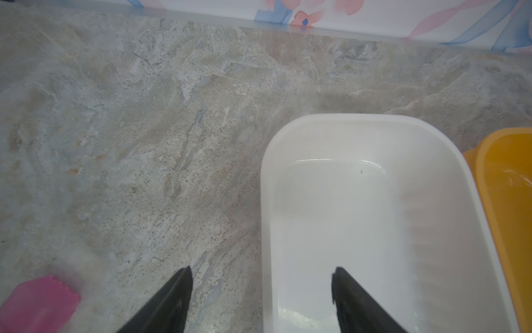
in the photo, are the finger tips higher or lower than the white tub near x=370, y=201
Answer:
lower
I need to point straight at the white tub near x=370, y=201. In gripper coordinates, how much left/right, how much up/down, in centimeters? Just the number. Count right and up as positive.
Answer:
(+11.6, -2.7)
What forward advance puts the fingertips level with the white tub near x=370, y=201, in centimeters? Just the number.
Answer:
9.8
